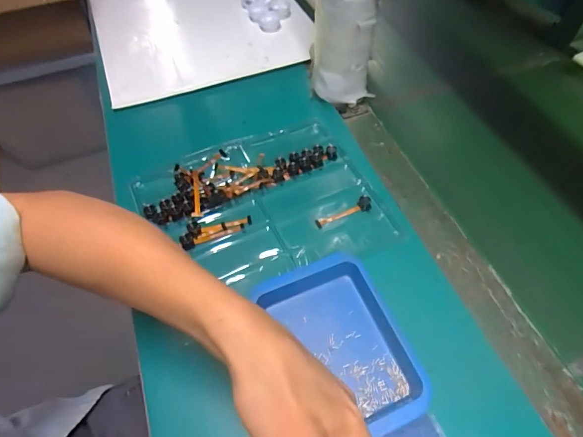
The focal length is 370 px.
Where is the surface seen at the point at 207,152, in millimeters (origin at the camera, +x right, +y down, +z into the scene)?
(-102, -82, 468)

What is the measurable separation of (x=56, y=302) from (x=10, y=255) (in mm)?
333

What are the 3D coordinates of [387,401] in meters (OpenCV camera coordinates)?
(0.083, 0.158, 0.313)

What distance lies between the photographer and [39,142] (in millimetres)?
1352

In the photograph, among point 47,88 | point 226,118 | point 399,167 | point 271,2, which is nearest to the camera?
point 399,167

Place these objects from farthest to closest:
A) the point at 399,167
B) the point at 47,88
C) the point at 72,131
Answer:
1. the point at 72,131
2. the point at 47,88
3. the point at 399,167

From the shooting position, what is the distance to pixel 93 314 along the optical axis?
1.899 feet

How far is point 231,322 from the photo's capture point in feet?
0.722

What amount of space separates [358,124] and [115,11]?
1.753 ft

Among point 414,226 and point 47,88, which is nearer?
point 414,226

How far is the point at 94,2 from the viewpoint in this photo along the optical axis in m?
0.721

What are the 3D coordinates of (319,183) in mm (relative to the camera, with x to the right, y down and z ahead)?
(35, -42, 448)

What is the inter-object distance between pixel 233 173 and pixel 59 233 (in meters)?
0.209

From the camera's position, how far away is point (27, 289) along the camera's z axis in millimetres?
554

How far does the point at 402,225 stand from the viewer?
0.415 m

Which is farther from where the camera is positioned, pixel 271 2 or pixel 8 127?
pixel 8 127

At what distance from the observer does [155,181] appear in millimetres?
466

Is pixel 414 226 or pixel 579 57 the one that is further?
pixel 579 57

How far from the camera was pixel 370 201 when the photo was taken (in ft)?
1.384

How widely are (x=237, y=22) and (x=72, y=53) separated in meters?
0.707

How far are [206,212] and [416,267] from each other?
0.239 meters

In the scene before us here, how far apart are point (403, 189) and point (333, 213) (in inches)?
3.72

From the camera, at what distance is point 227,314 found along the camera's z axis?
0.731 ft
